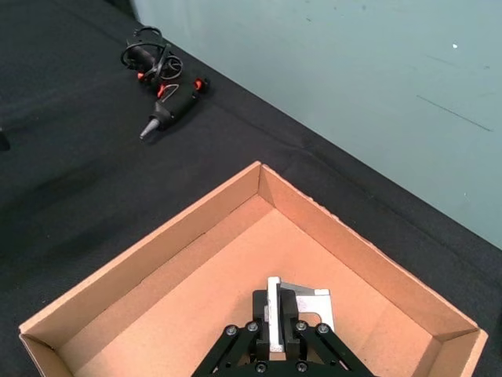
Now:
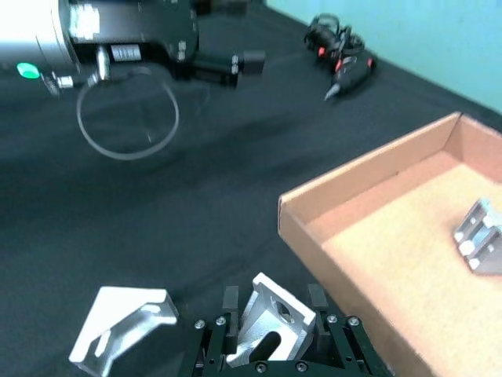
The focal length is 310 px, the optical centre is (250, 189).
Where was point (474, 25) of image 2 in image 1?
[319, 26]
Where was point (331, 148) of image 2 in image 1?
[138, 206]
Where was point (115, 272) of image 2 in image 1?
out of view
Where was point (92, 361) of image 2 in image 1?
out of view
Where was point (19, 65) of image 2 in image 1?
out of view
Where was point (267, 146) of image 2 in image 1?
[60, 213]
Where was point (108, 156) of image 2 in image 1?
out of view
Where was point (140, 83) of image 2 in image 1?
out of view
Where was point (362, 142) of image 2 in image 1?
[176, 192]
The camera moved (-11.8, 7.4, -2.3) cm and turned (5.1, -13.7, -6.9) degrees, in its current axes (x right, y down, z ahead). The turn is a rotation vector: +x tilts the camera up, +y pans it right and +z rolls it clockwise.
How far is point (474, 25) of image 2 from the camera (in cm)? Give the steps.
In image 1: (319, 26)
Lens distortion: small
Corrected for the turn = (319, 26) rotated by (-5.1, 13.7, 6.9) degrees = (417, 61)
Parallax in x = 417 - 474 = -57 px
Pixels from centre = 417 - 250 = 167 px
Depth = (focal length · move right - pixels from centre · move ahead) / parallax = (310 · (-11.8) - 167 · (-2.3)) / (-57) = (-3658 - (-384.1)) / (-57) = -3273.9 / (-57) = 57.4 cm
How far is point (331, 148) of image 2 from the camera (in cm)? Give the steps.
In image 1: (138, 206)
Lens distortion: small
Corrected for the turn = (138, 206) rotated by (-5.1, 13.7, 6.9) degrees = (213, 224)
Parallax in x = 213 - 331 = -118 px
Pixels from centre = 213 - 250 = -37 px
Depth = (focal length · move right - pixels from centre · move ahead) / parallax = (310 · (-11.8) - (-37) · (-2.3)) / (-118) = (-3658 - 85.1) / (-118) = -3743.1 / (-118) = 31.7 cm
